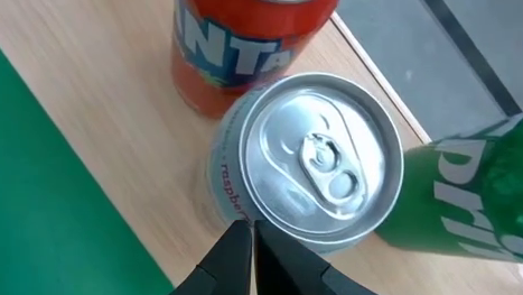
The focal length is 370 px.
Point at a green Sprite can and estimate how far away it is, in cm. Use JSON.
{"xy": [491, 202], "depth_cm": 14.5}
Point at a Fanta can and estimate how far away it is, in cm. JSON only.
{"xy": [250, 20], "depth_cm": 12.6}
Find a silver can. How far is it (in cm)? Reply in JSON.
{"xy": [305, 163], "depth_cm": 11.3}
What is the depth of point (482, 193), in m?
0.149
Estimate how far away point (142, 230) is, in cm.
22.0
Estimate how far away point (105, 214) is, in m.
0.261
